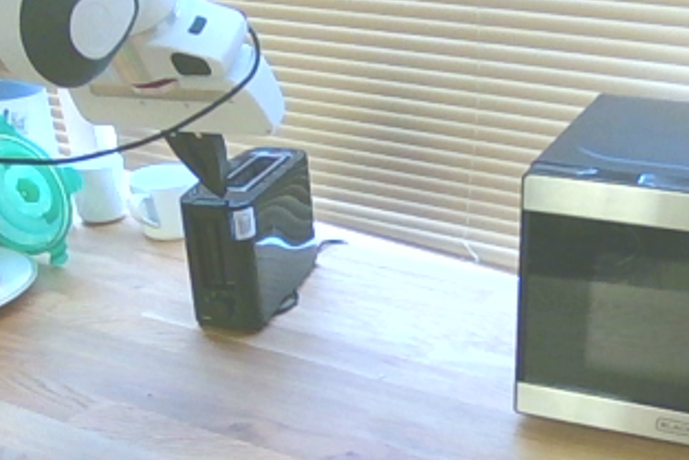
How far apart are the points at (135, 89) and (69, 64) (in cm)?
17.5
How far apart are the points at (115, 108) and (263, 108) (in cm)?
15.4
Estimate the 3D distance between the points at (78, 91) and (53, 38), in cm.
21.8
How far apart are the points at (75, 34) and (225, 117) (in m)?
0.189
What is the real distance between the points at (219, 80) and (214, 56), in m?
0.029
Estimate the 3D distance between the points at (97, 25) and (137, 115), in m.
0.196
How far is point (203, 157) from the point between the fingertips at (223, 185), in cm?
5.3
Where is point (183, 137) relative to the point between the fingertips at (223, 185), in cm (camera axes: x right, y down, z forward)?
-1.8, -3.2, -6.9
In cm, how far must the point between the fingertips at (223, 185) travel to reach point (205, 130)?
9.1
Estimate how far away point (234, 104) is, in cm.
76.7
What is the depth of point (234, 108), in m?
0.772
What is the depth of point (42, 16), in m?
0.584
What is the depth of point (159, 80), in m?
0.747
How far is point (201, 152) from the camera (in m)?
0.845
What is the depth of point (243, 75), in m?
0.734
